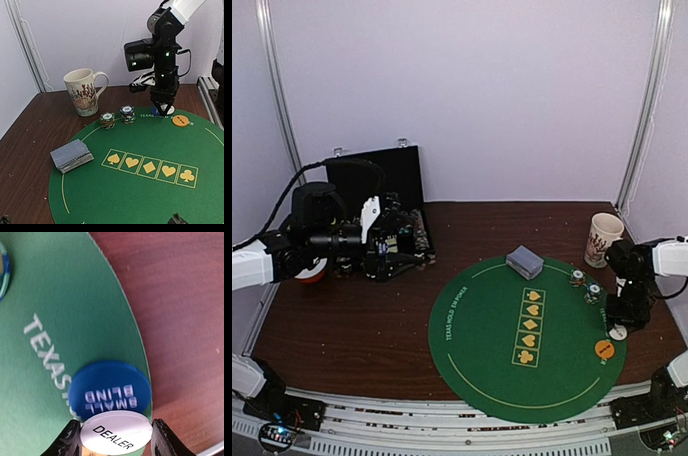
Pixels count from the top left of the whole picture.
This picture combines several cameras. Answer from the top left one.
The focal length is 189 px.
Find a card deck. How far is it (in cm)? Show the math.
Position in the image: (72, 155)
Endpoints: (54, 164), (87, 147)
Apparent size = √((87 − 54)² + (164 − 147)²) = 37 px
Physical size ≈ 9.2 cm
Distance = focal length × physical size ÷ apparent size = 189 × 9.2 ÷ 37 = 47.0 cm
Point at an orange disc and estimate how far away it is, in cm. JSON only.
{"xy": [180, 121], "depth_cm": 49.3}
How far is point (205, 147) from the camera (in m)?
0.407
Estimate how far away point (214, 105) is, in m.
0.508
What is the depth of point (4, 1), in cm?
61.9
